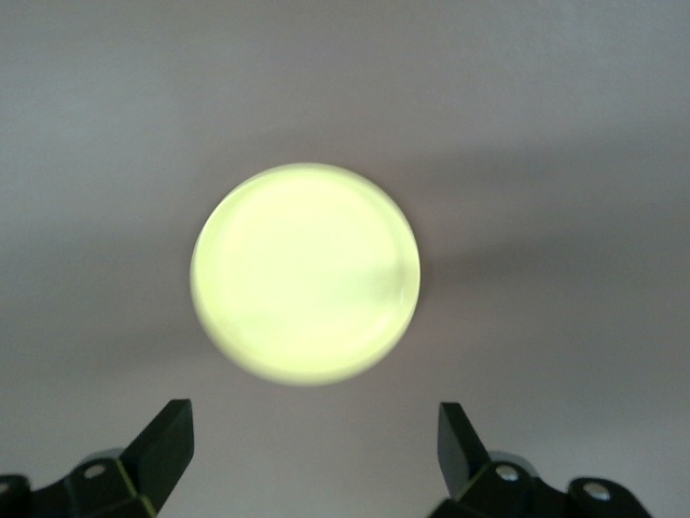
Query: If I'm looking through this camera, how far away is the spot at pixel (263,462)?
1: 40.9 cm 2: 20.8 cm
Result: 1
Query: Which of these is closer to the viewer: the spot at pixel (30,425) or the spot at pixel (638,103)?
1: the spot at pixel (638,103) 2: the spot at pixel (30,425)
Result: 1
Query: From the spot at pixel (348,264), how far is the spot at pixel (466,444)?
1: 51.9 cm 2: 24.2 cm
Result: 2
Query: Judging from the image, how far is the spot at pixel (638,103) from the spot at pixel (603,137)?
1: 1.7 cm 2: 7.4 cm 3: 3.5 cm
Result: 3
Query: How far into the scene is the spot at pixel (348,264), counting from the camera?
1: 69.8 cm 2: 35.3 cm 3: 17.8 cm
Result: 2
